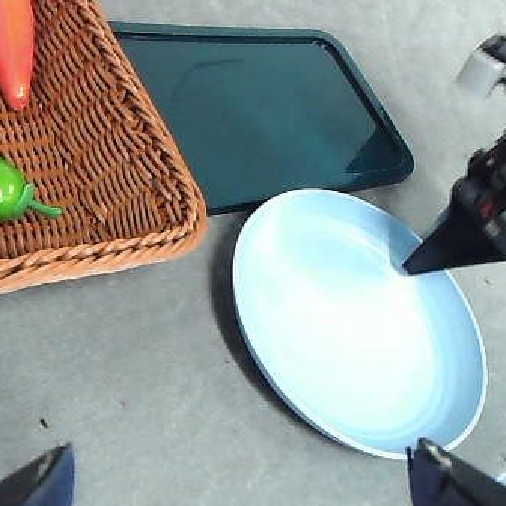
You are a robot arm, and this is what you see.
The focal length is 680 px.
If one sentence says the carrot is not left of centre and another says the carrot is not right of centre, which sentence is correct, the first or the second?
A) the first
B) the second

B

Suppose a sheet of paper hides the photo's left half. Would most of the wicker basket at x=100, y=220 be hidden?
A) no
B) yes

B

